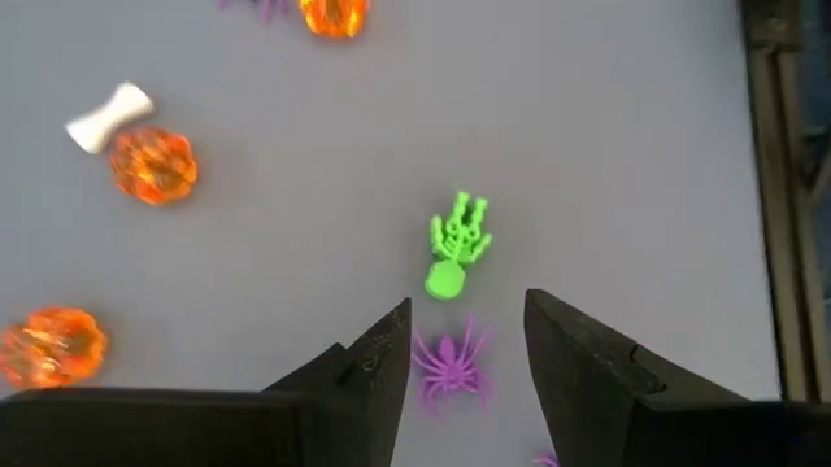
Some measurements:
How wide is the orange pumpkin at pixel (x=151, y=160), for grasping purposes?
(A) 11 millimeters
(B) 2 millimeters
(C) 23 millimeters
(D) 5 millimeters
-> (C)
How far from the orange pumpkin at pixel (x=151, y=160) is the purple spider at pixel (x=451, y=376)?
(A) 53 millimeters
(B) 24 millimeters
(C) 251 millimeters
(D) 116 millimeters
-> (D)
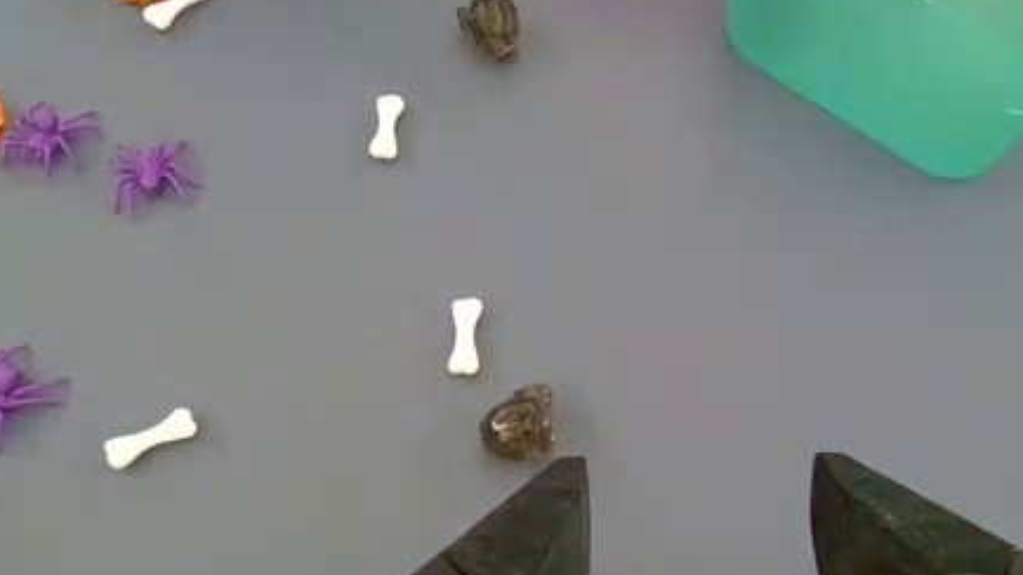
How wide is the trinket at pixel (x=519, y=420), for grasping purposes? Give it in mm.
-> 20 millimeters
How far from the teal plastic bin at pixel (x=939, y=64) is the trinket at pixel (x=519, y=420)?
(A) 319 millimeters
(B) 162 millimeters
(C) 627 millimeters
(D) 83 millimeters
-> (B)
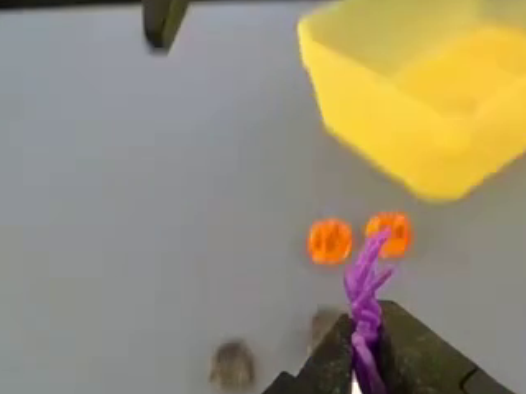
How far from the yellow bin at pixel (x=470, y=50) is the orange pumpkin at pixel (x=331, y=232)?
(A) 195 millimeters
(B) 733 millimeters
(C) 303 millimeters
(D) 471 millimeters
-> (A)
